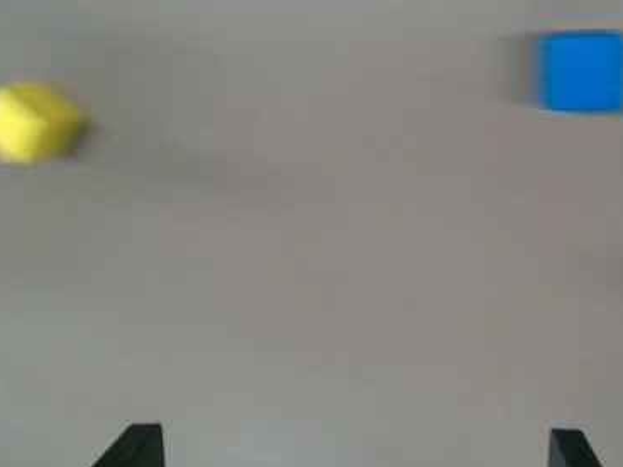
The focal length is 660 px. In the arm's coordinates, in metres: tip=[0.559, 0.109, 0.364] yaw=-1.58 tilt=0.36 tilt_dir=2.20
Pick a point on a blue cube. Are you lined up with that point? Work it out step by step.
Blue cube: at (584, 70)
Spot straight below the gripper: (528, 132)
Error right in the image ≈ 0.040 m
Error up in the image ≈ 0.054 m
Image right, in the arm's axes = (cos(yaw), sin(yaw)) = (cos(-1.58), sin(-1.58)) = (-0.009, -1.000)
Image up, in the arm's axes = (-sin(yaw), cos(yaw)) = (1.000, -0.009)
Move = error right × image right + error up × image up = 0.040 × (-0.009, -1.000) + 0.054 × (1.000, -0.009) = (0.054, -0.040) m
New position = tip + move = (0.559, 0.109) + (0.054, -0.040) = (0.613, 0.069) m
Distance to move = √(0.054² + (-0.040)²) = 0.067 m
Lined up (within 0.02 m)? 0.067 ≥ 0.02, so no
